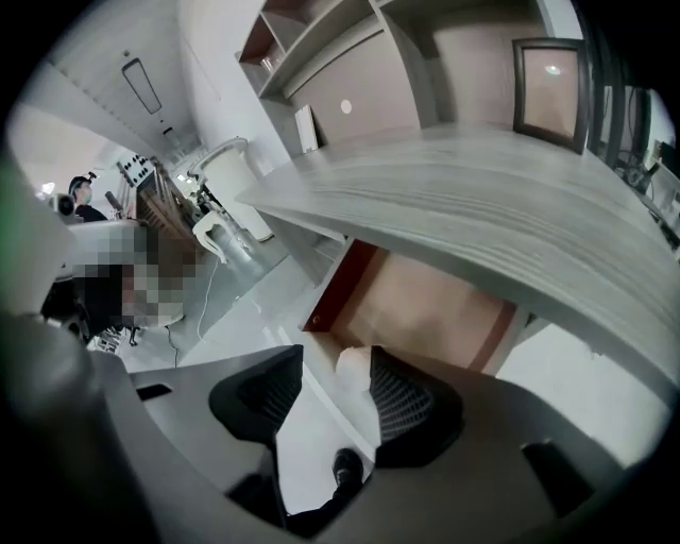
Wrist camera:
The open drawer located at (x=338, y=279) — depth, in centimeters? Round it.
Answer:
20
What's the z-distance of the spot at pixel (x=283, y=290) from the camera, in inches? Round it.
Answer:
40
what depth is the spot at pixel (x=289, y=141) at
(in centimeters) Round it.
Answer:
64
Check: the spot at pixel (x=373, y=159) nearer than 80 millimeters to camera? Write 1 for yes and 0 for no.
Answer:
0
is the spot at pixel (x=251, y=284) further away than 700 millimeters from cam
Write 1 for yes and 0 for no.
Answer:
1
